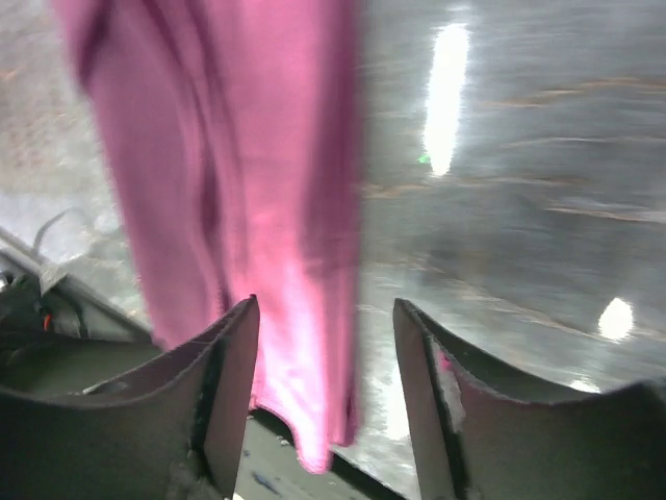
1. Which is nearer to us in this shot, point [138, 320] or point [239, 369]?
Point [239, 369].
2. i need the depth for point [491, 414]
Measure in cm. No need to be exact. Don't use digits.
Six centimetres.
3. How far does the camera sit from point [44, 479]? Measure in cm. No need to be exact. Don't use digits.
Four centimetres.
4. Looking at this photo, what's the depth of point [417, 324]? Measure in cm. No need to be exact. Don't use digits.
Eleven centimetres.
